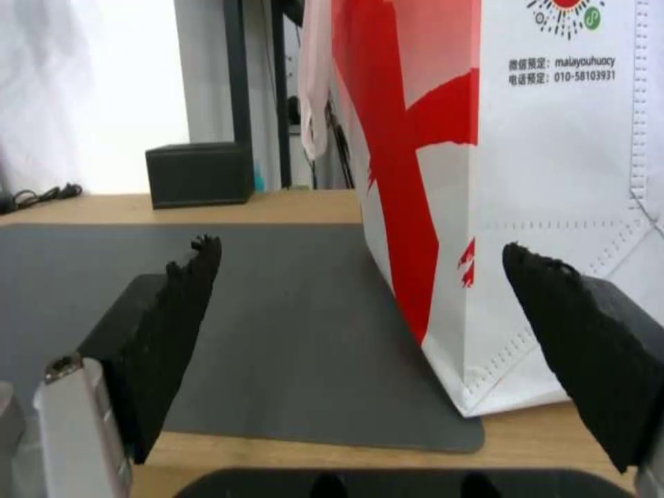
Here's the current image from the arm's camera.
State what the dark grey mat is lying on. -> The dark grey mat is lying on a light wooden table.
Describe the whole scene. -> A white bag with red markings and some printed text stands on the right side of a light wooden table partly covered by a dark grey mat. A black box-shaped object sits toward the back left, near a bright white background. Two dark gripper fingers reach in from the left and right edges.
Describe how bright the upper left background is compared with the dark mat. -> The upper left background is very bright and washed out, while the mat is much darker.
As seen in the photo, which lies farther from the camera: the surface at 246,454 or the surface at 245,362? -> the surface at 245,362
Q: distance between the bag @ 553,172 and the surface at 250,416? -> about 8.9 in
